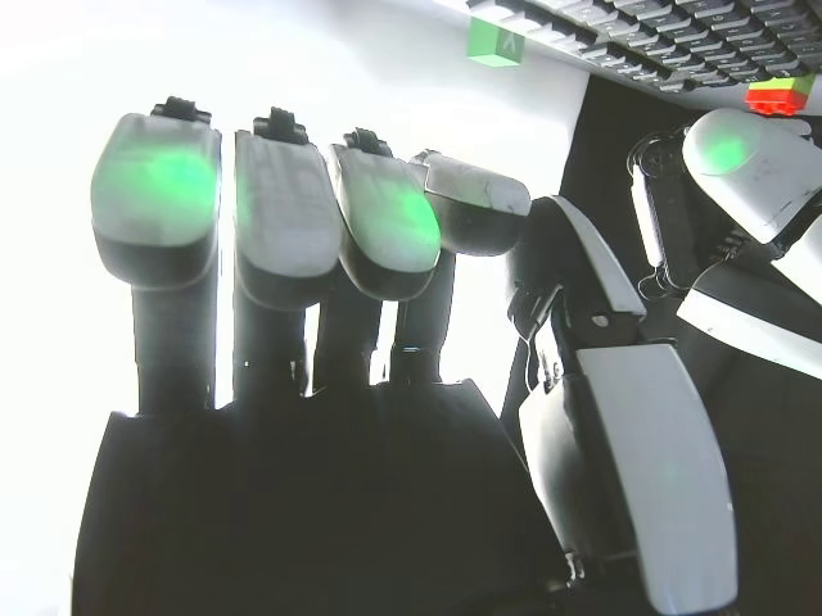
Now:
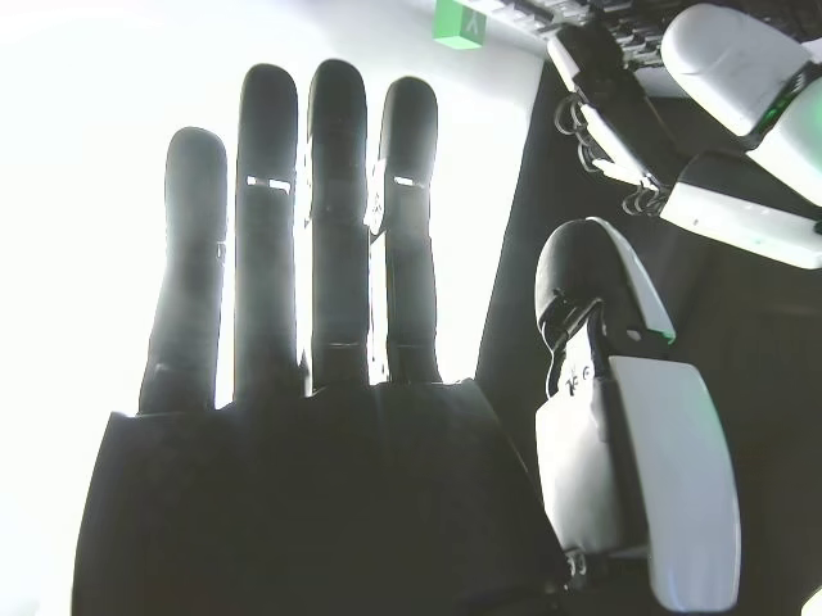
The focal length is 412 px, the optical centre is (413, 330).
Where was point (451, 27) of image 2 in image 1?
[486, 46]
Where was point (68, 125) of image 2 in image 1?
[89, 154]
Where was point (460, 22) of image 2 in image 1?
[496, 41]
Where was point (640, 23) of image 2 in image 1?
[699, 42]
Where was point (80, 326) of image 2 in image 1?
[100, 351]
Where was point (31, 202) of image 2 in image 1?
[53, 230]
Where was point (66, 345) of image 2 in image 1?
[87, 370]
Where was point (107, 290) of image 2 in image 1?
[127, 316]
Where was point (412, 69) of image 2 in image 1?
[445, 89]
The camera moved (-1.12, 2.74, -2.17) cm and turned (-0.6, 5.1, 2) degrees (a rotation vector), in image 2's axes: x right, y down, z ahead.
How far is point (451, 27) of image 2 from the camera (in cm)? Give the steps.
Match in image 1: (486, 46)
Lens distortion: too large to triangulate
Depth ≈ 33.3 cm
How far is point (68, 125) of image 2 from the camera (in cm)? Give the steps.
Match in image 1: (89, 154)
Lens distortion: too large to triangulate
Depth ≈ 27.3 cm
